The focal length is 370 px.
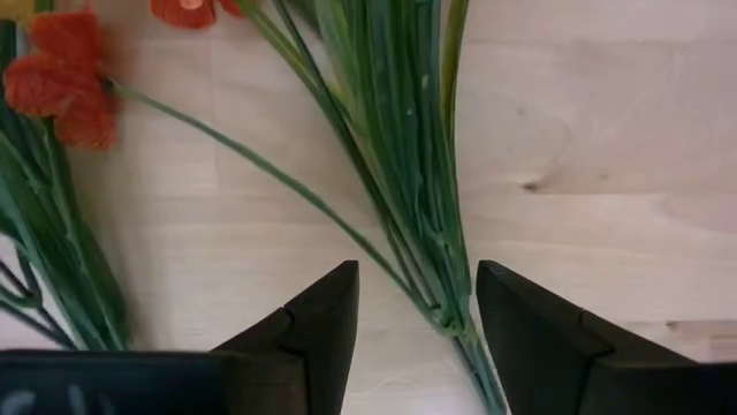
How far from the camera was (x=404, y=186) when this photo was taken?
4.52 inches

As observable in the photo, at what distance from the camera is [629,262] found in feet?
0.43

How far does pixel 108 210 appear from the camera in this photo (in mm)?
121

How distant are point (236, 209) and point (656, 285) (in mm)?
150

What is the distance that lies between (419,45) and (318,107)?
0.117 ft

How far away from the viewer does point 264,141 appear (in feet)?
0.39

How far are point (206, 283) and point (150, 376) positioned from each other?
0.10 meters

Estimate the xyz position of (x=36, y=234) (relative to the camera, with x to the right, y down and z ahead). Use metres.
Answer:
(-0.101, 0.007, 0.111)

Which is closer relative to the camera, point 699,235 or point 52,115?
point 52,115

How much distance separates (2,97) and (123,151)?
31mm

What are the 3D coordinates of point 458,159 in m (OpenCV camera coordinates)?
(0.028, -0.017, 0.121)

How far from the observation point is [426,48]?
107mm

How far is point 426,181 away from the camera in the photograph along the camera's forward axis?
0.12 metres

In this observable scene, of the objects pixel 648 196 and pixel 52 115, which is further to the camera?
pixel 648 196

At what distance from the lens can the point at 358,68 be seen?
0.11m

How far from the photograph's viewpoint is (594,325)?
66mm

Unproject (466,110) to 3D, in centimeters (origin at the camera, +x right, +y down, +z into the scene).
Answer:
(3.0, -3.2, 11.9)

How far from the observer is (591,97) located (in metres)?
0.12

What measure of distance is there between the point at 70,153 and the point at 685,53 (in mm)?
198

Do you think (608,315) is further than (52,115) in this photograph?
Yes

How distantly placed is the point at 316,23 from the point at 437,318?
0.10m
